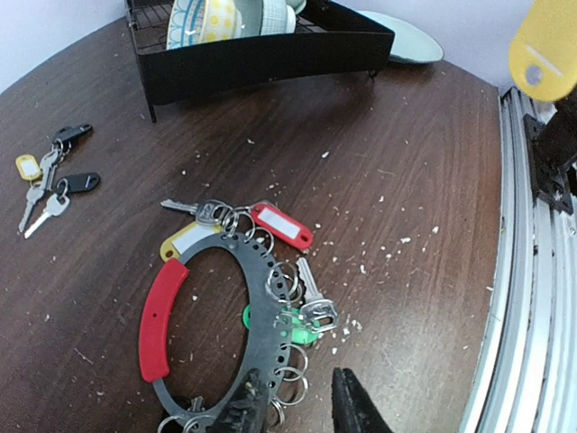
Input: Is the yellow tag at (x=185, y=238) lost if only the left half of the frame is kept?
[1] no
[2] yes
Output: [1]
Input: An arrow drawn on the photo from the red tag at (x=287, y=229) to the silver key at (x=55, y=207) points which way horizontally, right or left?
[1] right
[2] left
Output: [2]
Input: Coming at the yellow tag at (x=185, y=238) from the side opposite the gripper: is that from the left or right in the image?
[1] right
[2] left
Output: [2]
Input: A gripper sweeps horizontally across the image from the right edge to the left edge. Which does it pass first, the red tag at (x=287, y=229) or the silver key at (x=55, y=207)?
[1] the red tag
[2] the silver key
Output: [1]
